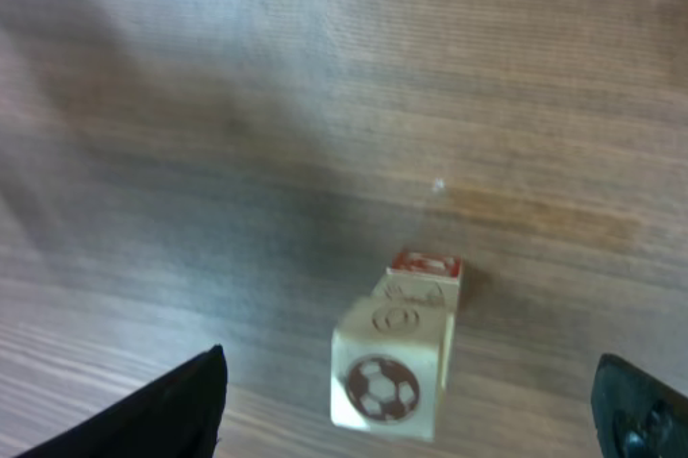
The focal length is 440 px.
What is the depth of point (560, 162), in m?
0.189
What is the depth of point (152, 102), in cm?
21.8
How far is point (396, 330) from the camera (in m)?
0.126
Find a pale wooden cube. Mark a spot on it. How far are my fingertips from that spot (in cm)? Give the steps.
Where the fingertips would meet: pixel (408, 374), depth ≈ 9.5 cm
Pale wooden cube: pixel (391, 337), depth ≈ 12.3 cm
Forward = object depth - fingertip depth = 12.3 - 9.5 = 2.8 cm
Right of the fingertips ≈ -0.5 cm
Down from the fingertips ≈ 0.0 cm
Total distance = √(forward² + right² + down²) = √(2.8² + (-0.5)² + 0.0²) = 2.8 cm
